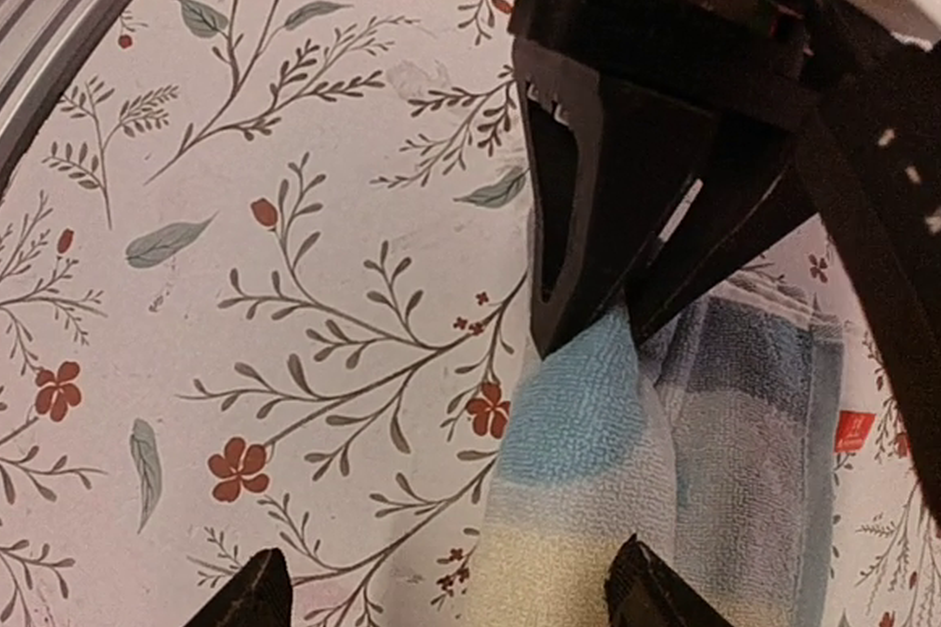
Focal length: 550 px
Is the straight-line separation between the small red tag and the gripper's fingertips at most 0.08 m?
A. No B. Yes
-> A
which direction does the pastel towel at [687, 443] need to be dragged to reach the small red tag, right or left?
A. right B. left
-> A
